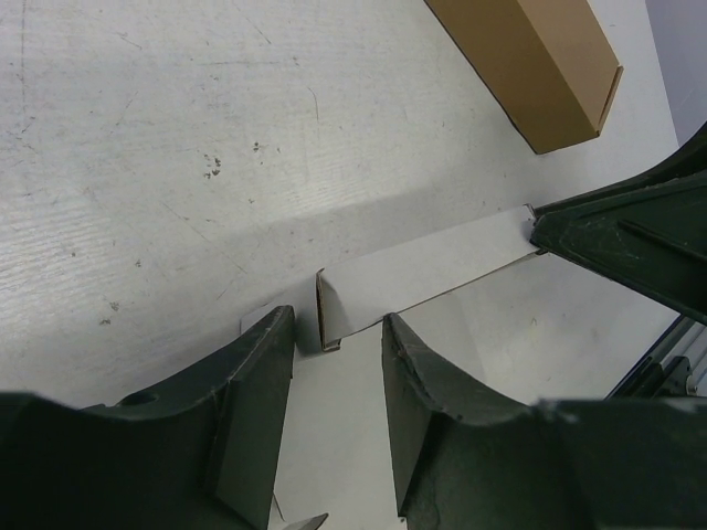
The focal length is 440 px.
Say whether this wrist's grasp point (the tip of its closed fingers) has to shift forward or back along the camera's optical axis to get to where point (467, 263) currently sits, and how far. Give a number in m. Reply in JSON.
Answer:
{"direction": "forward", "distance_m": 0.032}

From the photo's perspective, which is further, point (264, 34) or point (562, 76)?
point (562, 76)

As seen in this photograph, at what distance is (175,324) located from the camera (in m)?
0.187

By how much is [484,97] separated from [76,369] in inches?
12.45

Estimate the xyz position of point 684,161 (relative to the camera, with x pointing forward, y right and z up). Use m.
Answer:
(0.216, 0.168, 0.055)

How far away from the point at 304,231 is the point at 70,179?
106 mm

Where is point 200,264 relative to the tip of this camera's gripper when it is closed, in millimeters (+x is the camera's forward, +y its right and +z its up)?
(46, -63, 20)

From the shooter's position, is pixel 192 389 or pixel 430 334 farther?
pixel 430 334

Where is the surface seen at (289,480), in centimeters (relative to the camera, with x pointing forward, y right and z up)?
(21.0, -3.0, -10.3)

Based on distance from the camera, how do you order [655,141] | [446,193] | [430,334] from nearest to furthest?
[430,334] → [446,193] → [655,141]

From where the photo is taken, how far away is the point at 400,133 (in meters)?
0.276

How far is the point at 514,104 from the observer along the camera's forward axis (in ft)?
1.095

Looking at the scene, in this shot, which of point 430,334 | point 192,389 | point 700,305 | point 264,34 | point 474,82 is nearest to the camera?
point 192,389

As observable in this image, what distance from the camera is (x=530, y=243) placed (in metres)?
0.203

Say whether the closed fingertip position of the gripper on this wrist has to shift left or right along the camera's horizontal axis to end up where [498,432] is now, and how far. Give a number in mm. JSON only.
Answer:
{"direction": "right", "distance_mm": 19}

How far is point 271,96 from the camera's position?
0.225m

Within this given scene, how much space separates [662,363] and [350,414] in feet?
1.376

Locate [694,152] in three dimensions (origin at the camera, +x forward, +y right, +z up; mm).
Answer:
(215, 172, 59)

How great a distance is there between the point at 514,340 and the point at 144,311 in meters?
0.255

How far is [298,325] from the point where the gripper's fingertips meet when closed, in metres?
0.076

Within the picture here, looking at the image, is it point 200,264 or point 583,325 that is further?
point 583,325

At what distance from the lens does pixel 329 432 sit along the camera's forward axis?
22.5cm

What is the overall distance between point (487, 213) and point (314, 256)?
154 mm

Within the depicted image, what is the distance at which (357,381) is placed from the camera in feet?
0.781

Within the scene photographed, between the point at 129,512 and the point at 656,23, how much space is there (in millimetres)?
802

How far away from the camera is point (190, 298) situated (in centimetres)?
19.2

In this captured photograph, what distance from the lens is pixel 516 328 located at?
0.326 meters
